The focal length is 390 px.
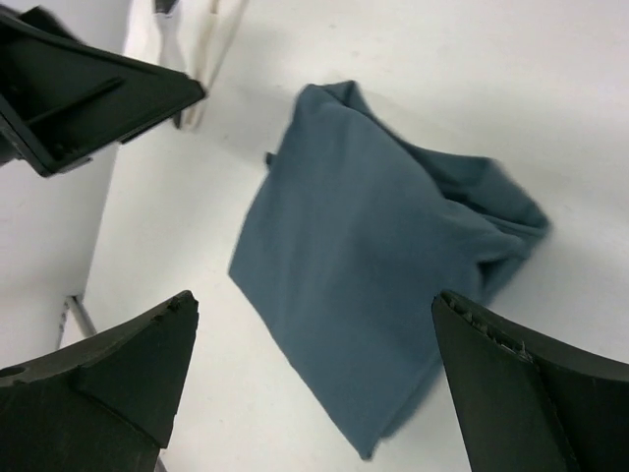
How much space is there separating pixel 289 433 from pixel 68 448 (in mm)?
344

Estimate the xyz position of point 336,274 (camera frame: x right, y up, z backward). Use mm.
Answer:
(15, -28, -298)

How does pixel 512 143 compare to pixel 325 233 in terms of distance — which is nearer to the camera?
pixel 512 143

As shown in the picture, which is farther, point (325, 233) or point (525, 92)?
point (325, 233)

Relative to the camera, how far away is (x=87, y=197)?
2.530ft

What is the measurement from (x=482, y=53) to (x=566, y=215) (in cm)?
12.5

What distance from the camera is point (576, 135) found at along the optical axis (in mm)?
228

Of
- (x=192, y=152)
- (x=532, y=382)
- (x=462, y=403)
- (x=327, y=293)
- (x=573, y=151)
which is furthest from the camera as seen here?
(x=192, y=152)

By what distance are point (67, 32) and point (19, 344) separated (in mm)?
837

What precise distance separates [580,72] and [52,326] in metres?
1.031

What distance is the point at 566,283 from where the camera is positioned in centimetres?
22.9

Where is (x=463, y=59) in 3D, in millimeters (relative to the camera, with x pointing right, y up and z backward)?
(105, 128, -274)

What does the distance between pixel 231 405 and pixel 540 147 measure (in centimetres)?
40.0

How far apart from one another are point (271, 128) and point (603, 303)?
0.322 meters

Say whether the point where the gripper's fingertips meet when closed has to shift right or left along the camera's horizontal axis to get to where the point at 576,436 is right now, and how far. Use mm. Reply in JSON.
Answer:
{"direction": "right", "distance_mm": 48}

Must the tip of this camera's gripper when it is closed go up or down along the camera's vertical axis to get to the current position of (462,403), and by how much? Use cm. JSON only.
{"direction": "down", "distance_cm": 2.8}

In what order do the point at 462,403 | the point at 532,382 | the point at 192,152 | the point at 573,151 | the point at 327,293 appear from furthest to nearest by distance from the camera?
the point at 192,152 → the point at 327,293 → the point at 573,151 → the point at 462,403 → the point at 532,382

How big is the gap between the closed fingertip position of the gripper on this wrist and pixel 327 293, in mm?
157

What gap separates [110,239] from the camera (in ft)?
2.244

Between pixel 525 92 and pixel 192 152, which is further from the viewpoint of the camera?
pixel 192 152

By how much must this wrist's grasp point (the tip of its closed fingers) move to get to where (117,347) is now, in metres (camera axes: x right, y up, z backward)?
(-0.045, -0.002, 0.058)

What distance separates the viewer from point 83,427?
0.252 ft

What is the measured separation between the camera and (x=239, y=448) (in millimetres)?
433

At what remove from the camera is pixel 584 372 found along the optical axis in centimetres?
7.0

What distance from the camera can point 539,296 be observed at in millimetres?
239

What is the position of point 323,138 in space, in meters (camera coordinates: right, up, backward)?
(0.006, 0.081, -0.313)

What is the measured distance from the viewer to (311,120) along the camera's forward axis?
0.316 meters
